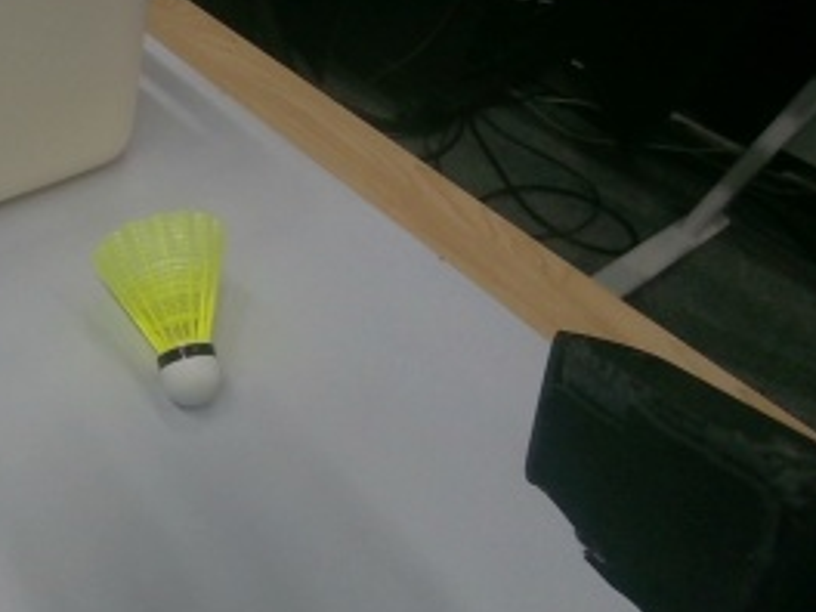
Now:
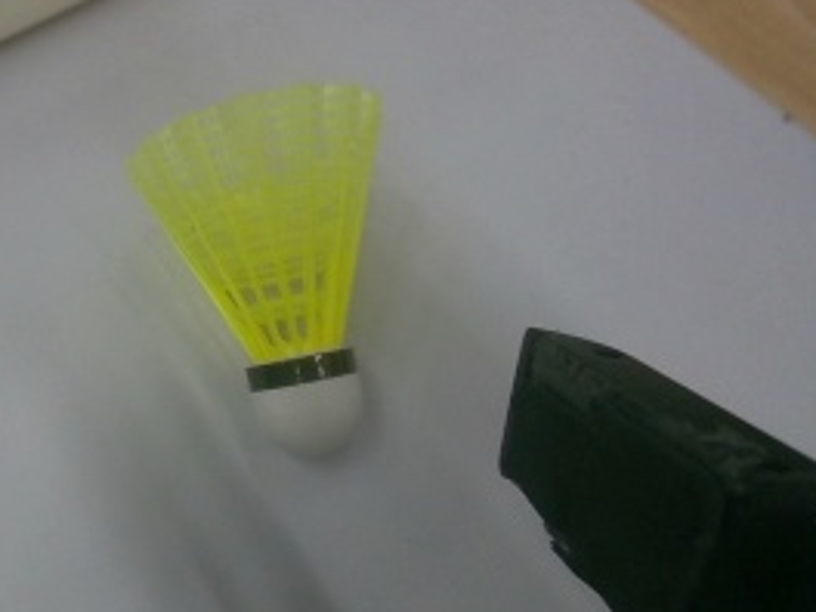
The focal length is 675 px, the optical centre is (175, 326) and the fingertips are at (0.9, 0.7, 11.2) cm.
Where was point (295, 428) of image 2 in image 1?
[182, 384]
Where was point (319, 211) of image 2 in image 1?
[195, 270]
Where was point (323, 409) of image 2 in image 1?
[197, 373]
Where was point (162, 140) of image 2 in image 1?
[113, 236]
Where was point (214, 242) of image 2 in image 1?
[141, 287]
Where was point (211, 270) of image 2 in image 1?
[138, 304]
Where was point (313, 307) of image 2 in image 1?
[193, 319]
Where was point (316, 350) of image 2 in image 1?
[194, 342]
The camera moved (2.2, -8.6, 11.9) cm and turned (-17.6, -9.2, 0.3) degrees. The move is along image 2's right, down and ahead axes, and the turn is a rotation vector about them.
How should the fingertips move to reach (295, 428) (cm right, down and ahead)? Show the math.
Match in image 1: (182, 384)
Lens distortion: small
Without the rotation = (182, 384) rotated by (17.6, 9.2, -0.3) degrees = (293, 173)
Disparity in y = 173 − 428 = -255 px
Pixels from centre = 173 − 326 = -153 px
Depth = (focal length × move down − pixels from centre × move ahead) / disparity = (675 × (-8.6) − (-153) × 11.9) / (-255) = (-5805 − (-1820.7)) / (-255) = -3984.3 / (-255) = 15.6 cm
Right of the camera = (x − centre x) × depth / focal length = (295 − 175) × 15.6 / 675 = 2.8 cm
Down from the camera = (y − centre y) × depth / focal length = (428 − 326) × 15.6 / 675 = 2.4 cm
From the fingertips = (right, down, depth) − fingertips = (2.8, 2.4, 15.6) − (0.9, 0.7, 11.2) = (1.9, 1.7, 4.4) cm
Between the fingers? no
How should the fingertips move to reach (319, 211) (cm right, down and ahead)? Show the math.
Match in image 1: (195, 270)
Lens distortion: small
Without the rotation = (195, 270) rotated by (17.6, 9.2, -0.3) degrees = (311, 44)
Disparity in y = 44 − 211 = -167 px
Pixels from centre = 44 − 326 = -282 px
Depth = (focal length × move down − pixels from centre × move ahead) / disparity = (675 × (-8.6) − (-282) × 11.9) / (-167) = (-5805 − (-3355.8)) / (-167) = -2449.2 / (-167) = 14.7 cm
Right of the camera = (x − centre x) × depth / focal length = (319 − 175) × 14.7 / 675 = 3.1 cm
Down from the camera = (y − centre y) × depth / focal length = (211 − 326) × 14.7 / 675 = -2.5 cm
From the fingertips = (right, down, depth) − fingertips = (3.1, -2.5, 14.7) − (0.9, 0.7, 11.2) = (2.2, -3.2, 3.5) cm
Between the fingers? no
